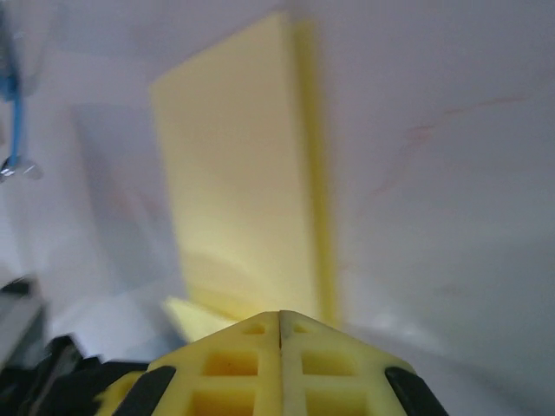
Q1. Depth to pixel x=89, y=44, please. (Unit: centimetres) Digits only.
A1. 23

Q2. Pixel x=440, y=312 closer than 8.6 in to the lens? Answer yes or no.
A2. Yes.

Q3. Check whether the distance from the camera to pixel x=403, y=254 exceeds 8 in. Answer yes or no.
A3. No.

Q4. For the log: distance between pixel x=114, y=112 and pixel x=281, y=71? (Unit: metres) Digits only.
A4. 0.15

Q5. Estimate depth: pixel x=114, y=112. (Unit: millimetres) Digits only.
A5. 215

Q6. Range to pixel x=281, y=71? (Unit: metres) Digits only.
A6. 0.11

